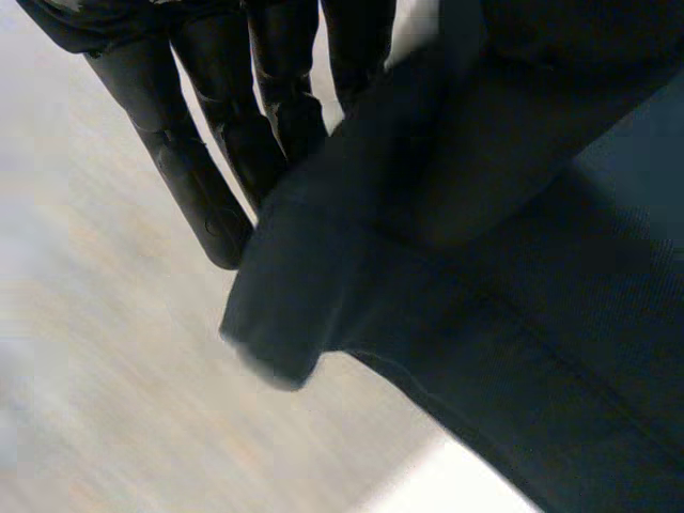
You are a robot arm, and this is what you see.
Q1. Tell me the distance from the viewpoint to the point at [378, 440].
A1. ~48.7 cm

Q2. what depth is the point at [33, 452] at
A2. ~44.6 cm

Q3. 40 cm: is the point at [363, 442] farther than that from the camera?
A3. yes

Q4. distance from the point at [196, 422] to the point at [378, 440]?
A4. ~20.9 cm

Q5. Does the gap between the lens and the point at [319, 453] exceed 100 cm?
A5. no

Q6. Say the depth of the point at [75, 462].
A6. ~45.0 cm

